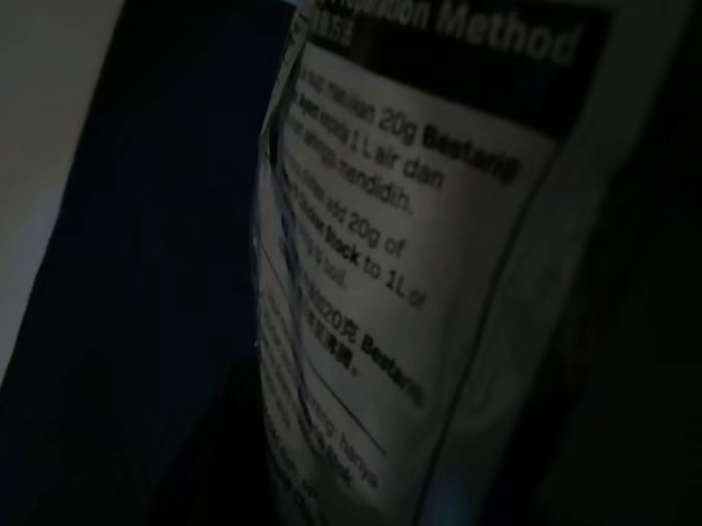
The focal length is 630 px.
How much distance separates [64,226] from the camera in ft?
1.66

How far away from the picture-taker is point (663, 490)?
61 millimetres

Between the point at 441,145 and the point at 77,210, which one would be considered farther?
the point at 77,210

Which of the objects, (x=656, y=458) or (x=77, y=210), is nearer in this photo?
(x=656, y=458)

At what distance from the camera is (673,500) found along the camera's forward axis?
0.202ft

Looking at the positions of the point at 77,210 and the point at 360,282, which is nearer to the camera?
the point at 360,282

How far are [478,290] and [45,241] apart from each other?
1.728ft

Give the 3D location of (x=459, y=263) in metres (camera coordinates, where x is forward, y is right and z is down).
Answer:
(0.059, 0.010, 0.000)

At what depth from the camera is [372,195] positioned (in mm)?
64

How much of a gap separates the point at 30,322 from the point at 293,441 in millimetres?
526

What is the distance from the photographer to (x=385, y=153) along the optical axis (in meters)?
0.06

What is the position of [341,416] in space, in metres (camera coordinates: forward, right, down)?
(0.064, -0.001, 0.016)

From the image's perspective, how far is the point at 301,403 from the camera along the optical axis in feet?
0.22

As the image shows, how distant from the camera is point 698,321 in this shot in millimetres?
56

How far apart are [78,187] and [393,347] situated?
0.50 meters

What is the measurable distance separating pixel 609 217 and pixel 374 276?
23mm

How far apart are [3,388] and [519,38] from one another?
587 millimetres

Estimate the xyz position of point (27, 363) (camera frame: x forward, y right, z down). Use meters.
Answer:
(0.522, -0.283, 0.088)

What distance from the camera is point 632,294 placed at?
5.5 centimetres

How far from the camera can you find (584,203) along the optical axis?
0.05 m
